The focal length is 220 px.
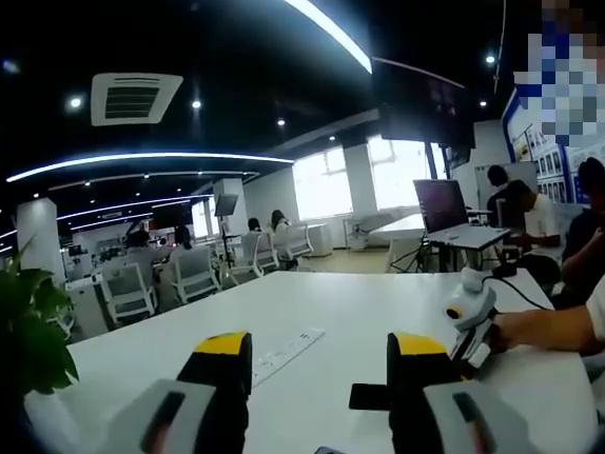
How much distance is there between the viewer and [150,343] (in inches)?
18.49

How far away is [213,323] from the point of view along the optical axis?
60.4 cm

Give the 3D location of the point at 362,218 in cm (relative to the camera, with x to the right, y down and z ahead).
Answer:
(130.3, -19.1, 475.6)

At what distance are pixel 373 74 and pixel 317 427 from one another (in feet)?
3.345

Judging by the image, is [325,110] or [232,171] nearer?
[325,110]

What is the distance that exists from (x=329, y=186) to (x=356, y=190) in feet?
2.386

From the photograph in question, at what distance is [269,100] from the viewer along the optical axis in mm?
3033

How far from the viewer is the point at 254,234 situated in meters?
2.803

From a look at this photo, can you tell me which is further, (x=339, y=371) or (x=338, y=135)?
(x=338, y=135)

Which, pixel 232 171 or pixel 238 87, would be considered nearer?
pixel 238 87

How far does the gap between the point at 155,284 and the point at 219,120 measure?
8.796 feet

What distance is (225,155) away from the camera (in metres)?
4.363

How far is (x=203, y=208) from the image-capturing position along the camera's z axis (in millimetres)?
5812

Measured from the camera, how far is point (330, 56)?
2154mm

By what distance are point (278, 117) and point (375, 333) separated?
3.955 m

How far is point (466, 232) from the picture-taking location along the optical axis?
74.0 cm

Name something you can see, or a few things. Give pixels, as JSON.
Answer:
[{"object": "potted plant", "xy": [17, 336]}]

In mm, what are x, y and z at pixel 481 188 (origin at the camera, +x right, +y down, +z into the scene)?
(2141, -508, 2015)
